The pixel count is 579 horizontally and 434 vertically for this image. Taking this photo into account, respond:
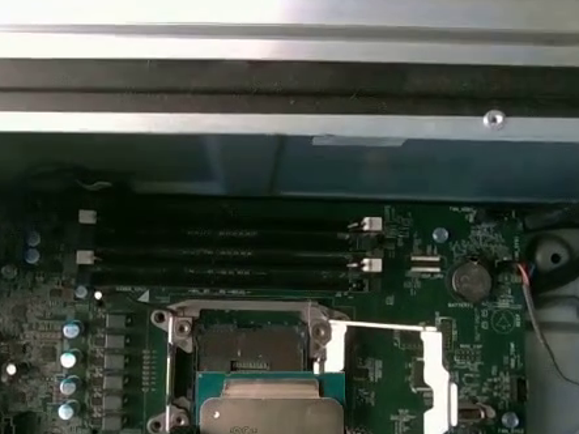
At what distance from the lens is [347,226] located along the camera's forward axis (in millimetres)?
273

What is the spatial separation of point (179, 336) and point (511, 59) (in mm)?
251

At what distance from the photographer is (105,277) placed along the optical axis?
26.1 cm

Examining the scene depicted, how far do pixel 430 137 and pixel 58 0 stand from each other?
10.67 inches

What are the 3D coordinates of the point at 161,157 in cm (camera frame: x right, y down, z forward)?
(-5.2, -2.4, 20.7)

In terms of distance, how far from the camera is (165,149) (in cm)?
19.5

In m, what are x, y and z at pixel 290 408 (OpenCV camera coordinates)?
(0.000, 0.056, 0.148)

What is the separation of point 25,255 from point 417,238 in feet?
0.68

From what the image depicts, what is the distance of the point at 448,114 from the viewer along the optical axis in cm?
13.0

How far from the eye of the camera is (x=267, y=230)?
0.27 m

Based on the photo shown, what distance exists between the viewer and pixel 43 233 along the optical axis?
26.3cm

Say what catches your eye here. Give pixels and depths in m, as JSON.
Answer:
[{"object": "cpu cover", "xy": [433, 425], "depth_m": 0.218}]

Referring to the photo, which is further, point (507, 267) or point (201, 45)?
point (201, 45)

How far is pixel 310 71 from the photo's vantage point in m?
0.13

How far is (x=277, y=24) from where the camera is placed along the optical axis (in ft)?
1.03

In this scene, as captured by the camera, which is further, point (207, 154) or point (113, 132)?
point (207, 154)

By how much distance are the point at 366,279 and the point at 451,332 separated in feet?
0.17

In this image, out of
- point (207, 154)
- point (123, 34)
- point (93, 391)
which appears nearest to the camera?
point (207, 154)
